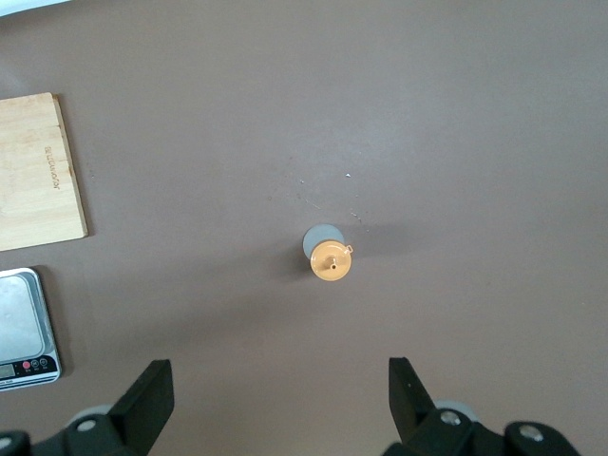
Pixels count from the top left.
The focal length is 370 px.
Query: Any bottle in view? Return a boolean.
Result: True
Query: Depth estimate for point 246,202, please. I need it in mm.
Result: 628
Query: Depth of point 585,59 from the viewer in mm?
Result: 611
